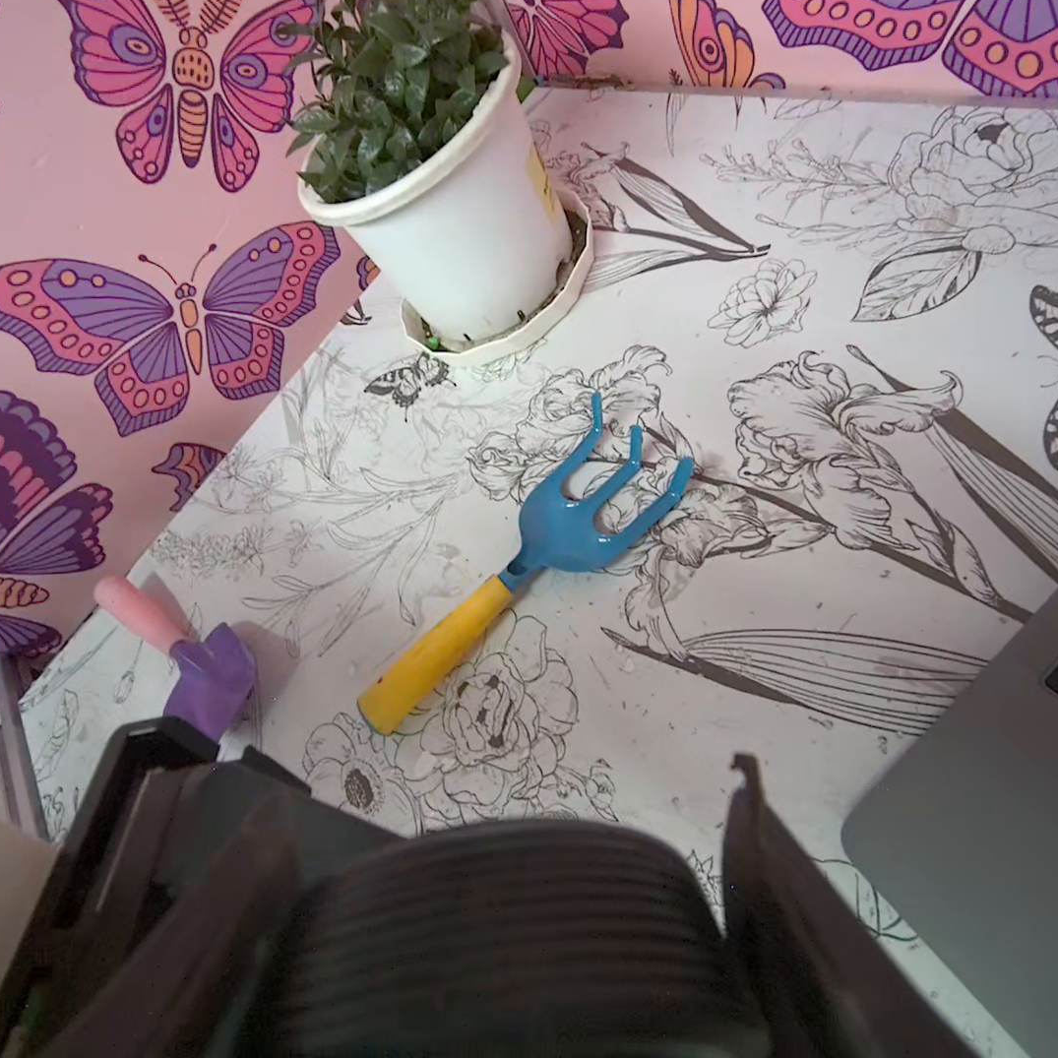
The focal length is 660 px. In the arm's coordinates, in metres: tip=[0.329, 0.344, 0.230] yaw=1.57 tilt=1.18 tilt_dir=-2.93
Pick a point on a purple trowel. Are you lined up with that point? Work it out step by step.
Purple trowel: pixel (189, 653)
Going straight down, the gripper lands at: (777, 950)
Error right in the picture: about -0.354 m
Error up in the picture: about 0.167 m
Picture right, in the arm's axes = (cos(yaw), sin(yaw)) = (cos(1.57), sin(1.57)) = (0.001, 1.000)
Picture up, in the arm's axes = (-sin(yaw), cos(yaw)) = (-1.000, 0.001)
Move = error right * picture right + error up * picture up = -0.354 * (0.001, 1.000) + 0.167 * (-1.000, 0.001) = (-0.167, -0.354) m
Target = tip + move = (0.329, 0.344) + (-0.167, -0.354) = (0.162, -0.010) m
Distance to move = sqrt((-0.167)^2 + (-0.354)^2) = 0.391 m
Lined up (within 0.02 m)? 0.391 >= 0.02, so no
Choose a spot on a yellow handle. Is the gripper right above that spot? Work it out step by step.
Yellow handle: pixel (441, 653)
Going straight down, the gripper lands at: (777, 950)
Error right in the picture: about -0.144 m
Error up in the picture: about 0.127 m
Picture right, in the arm's axes = (cos(yaw), sin(yaw)) = (cos(1.57), sin(1.57)) = (0.001, 1.000)
Picture up, in the arm's axes = (-sin(yaw), cos(yaw)) = (-1.000, 0.001)
Move = error right * picture right + error up * picture up = -0.144 * (0.001, 1.000) + 0.127 * (-1.000, 0.001) = (-0.127, -0.144) m
Target = tip + move = (0.329, 0.344) + (-0.127, -0.144) = (0.202, 0.200) m
Distance to move = sqrt((-0.127)^2 + (-0.144)^2) = 0.192 m
Lined up (within 0.02 m)? 0.192 >= 0.02, so no
